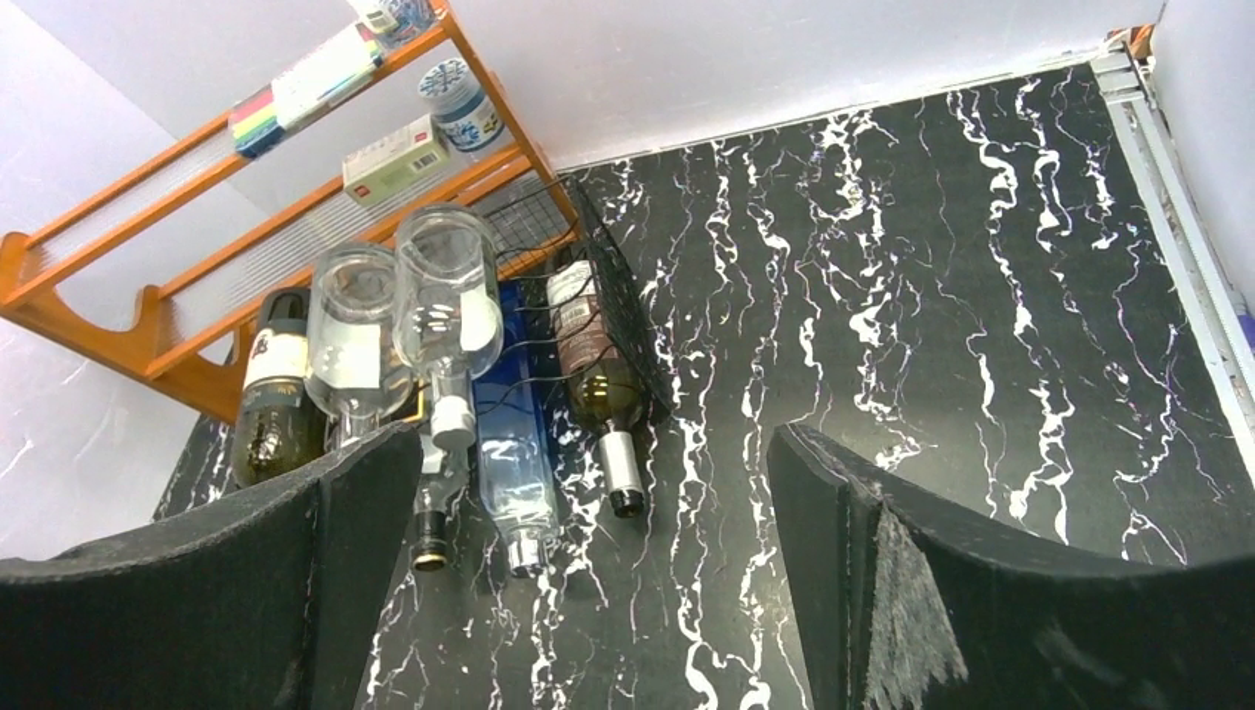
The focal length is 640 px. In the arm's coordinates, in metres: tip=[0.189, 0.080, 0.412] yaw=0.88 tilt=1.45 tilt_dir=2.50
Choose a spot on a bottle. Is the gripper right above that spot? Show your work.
Bottle: pixel (603, 388)
Going straight down, the gripper lands at: (816, 658)
Gap right in the picture ~ -0.140 m
Gap up in the picture ~ 0.221 m
Picture right, in the arm's axes = (cos(yaw), sin(yaw)) = (cos(0.88), sin(0.88)) = (0.637, 0.771)
Picture up, in the arm's axes = (-sin(yaw), cos(yaw)) = (-0.771, 0.637)
Move = gap right * picture right + gap up * picture up = -0.140 * (0.637, 0.771) + 0.221 * (-0.771, 0.637) = (-0.260, 0.033) m
Target = tip + move = (0.189, 0.080) + (-0.260, 0.033) = (-0.071, 0.113) m
Length of the move = sqrt((-0.260)**2 + 0.033**2) = 0.262 m
Lined up (within 0.02 m)? 0.262 >= 0.02, so no
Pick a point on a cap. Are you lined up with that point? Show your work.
Cap: pixel (450, 413)
Going straight down, the gripper lands at: (816, 658)
Gap right in the picture ~ -0.226 m
Gap up in the picture ~ 0.166 m
Picture right, in the arm's axes = (cos(yaw), sin(yaw)) = (cos(0.88), sin(0.88)) = (0.637, 0.771)
Picture up, in the arm's axes = (-sin(yaw), cos(yaw)) = (-0.771, 0.637)
Move = gap right * picture right + gap up * picture up = -0.226 * (0.637, 0.771) + 0.166 * (-0.771, 0.637) = (-0.272, -0.069) m
Target = tip + move = (0.189, 0.080) + (-0.272, -0.069) = (-0.083, 0.011) m
Length of the move = sqrt((-0.272)**2 + (-0.069)**2) = 0.281 m
Lined up (within 0.02 m)? 0.281 >= 0.02, so no
